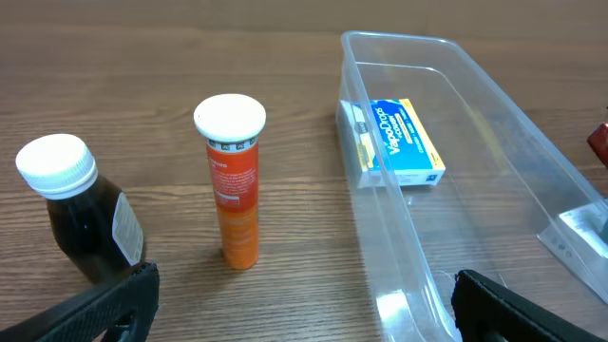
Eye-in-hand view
- What's the sideways correction so the jaws line up with the white cap @ (53, 161)?
[a] left by 12.2 centimetres
[b] right by 12.2 centimetres
- [a]
- How far is the white cap @ (53, 161) displaced vertically from the end effector's aim, in the end effector frame? In cm, please.
- Up by 1.2 centimetres
- Does the TCP fall short of the white cap @ (53, 161) after 3.4 centimetres along its heading?
[a] No
[b] Yes
- [b]
